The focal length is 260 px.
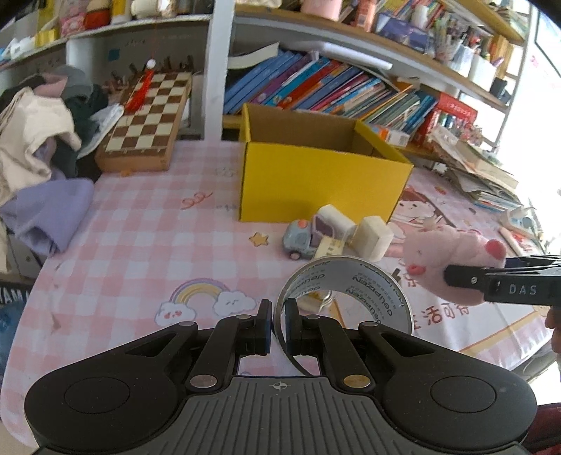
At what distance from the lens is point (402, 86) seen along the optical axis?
60.7cm

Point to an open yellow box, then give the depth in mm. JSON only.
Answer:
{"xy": [315, 182], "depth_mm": 332}

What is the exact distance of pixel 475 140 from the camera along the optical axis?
0.683 metres

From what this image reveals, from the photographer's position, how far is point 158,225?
329mm

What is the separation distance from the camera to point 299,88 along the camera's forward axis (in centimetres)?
58.6

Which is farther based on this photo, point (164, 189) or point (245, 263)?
point (164, 189)

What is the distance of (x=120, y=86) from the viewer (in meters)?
0.548

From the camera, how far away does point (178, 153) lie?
49.5 cm

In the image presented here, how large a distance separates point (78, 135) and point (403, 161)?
0.550m

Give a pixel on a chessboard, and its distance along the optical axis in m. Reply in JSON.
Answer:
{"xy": [147, 118], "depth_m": 0.421}

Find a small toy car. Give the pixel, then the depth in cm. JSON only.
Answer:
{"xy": [301, 241], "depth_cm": 31.0}

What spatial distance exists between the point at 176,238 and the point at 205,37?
2.238 feet

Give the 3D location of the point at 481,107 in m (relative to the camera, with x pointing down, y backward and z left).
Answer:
(-0.509, -0.672, -0.759)

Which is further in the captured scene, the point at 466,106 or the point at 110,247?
the point at 466,106

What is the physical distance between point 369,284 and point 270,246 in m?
0.193

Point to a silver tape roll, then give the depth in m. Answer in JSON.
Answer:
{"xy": [354, 284], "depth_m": 0.160}

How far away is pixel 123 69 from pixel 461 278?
97.6cm

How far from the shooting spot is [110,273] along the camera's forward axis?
0.841ft

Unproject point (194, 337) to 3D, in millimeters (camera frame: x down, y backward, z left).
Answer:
(34, -86, 31)

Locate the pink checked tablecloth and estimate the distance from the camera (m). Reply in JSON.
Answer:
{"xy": [140, 245], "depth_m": 0.298}

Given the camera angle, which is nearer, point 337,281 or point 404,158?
point 337,281

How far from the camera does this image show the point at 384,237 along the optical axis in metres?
0.308
